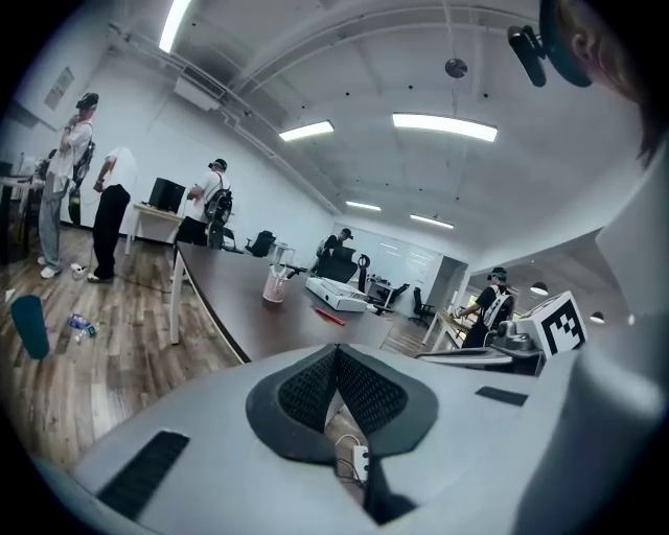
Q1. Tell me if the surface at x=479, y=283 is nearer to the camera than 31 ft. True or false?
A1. True.

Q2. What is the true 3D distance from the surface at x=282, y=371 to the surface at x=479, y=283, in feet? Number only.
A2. 20.2

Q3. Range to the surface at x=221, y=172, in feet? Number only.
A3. 5.1

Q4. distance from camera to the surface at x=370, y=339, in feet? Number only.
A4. 1.9

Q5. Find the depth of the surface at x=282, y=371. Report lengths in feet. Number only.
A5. 0.2

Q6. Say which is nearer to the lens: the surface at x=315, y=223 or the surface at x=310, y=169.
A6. surface at x=310, y=169

